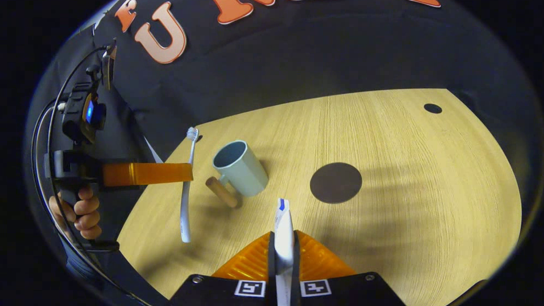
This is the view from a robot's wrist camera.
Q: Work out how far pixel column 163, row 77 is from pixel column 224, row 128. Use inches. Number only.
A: 14.6
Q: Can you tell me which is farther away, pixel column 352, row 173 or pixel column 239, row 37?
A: pixel column 239, row 37
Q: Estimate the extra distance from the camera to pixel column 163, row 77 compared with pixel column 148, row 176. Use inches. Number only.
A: 14.9
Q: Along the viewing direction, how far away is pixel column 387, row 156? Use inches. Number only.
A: 10.4
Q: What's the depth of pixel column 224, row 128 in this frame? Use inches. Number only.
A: 24.2
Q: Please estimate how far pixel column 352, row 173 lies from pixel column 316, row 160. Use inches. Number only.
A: 3.2
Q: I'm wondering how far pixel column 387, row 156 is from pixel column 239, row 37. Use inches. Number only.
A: 20.3
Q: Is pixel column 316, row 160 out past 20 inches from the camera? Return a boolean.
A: false
